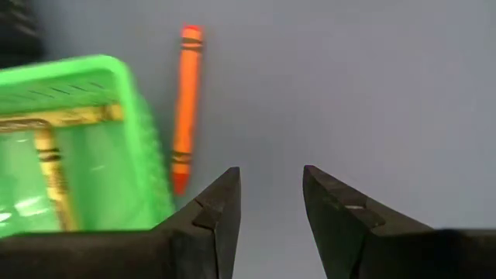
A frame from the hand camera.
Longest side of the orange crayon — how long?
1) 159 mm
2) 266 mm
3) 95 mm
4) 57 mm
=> 3)
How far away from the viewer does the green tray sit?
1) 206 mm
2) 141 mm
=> 2)
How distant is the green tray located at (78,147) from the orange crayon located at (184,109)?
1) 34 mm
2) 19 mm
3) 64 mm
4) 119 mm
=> 3)
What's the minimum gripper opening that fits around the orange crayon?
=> 12 mm
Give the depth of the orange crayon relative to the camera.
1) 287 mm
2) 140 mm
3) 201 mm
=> 2)
